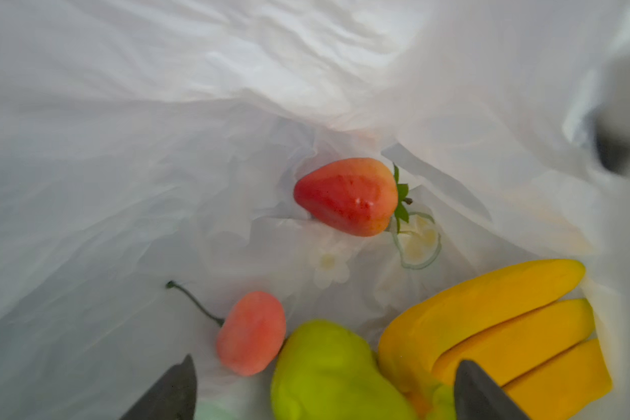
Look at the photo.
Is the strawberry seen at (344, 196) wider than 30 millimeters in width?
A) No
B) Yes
B

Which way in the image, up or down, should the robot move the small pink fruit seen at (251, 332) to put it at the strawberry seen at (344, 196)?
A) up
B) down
A

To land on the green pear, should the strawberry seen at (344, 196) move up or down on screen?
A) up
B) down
B

